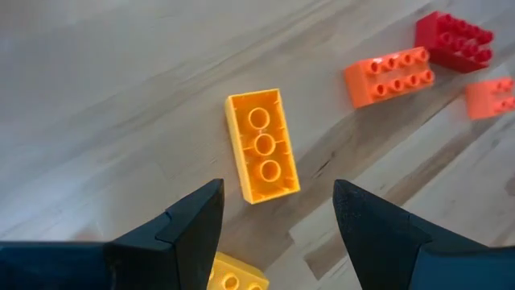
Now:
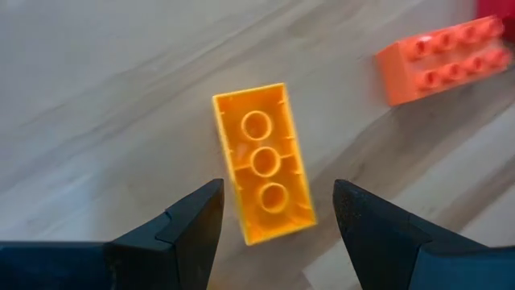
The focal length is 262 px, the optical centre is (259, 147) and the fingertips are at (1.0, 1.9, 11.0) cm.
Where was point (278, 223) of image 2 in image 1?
[272, 190]
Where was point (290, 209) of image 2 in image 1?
[281, 179]
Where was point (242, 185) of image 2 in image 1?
[248, 160]
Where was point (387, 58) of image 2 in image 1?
[351, 73]
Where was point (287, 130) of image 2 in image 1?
[280, 122]
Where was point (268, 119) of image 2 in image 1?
[267, 114]
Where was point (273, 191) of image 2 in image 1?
[270, 166]
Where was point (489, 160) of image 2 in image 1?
[424, 151]
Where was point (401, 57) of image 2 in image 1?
[361, 73]
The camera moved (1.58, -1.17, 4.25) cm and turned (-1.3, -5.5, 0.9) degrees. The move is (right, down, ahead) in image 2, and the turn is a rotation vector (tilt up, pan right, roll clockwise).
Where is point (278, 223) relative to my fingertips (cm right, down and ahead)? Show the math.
Same point in image 1: (272, 190)
Lens distortion: small
Without the rotation = (272, 190) rotated by (1.3, 5.5, -0.9) degrees = (298, 184)
Shift in y = 184 - 223 = -39 px
Pixels from centre = 184 - 147 = 37 px
Depth = (focal length × move down - pixels from centre × move ahead) / shift = (262 × (-1.17) - 37 × 4.25) / (-39) = (-306.54 - 157.25) / (-39) = -463.79 / (-39) = 11.9 cm
Right of the camera = (x - centre x) × depth / focal length = (278 - 259) × 11.9 / 262 = 0.9 cm
Down from the camera = (y - centre y) × depth / focal length = (223 - 147) × 11.9 / 262 = 3.5 cm
From the fingertips = (right, down, depth) - fingertips = (0.9, 3.5, 11.9) - (1.0, 1.9, 11.0) = (-0.1, 1.6, 0.9) cm
Would closing now pinch that exact spot? maybe
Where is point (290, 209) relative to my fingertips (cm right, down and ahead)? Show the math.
Same point in image 1: (281, 179)
Lens distortion: small
Without the rotation = (281, 179) rotated by (1.3, 5.5, -0.9) degrees = (307, 173)
Shift in y = 173 - 209 = -36 px
Pixels from centre = 173 - 147 = 26 px
Depth = (focal length × move down - pixels from centre × move ahead) / shift = (262 × (-1.17) - 26 × 4.25) / (-36) = (-306.54 - 110.5) / (-36) = -417.04 / (-36) = 11.6 cm
Right of the camera = (x - centre x) × depth / focal length = (290 - 259) × 11.6 / 262 = 1.4 cm
Down from the camera = (y - centre y) × depth / focal length = (209 - 147) × 11.6 / 262 = 2.7 cm
From the fingertips = (right, down, depth) - fingertips = (1.4, 2.7, 11.6) - (1.0, 1.9, 11.0) = (0.4, 0.8, 0.6) cm
Would closing now pinch that exact spot? maybe
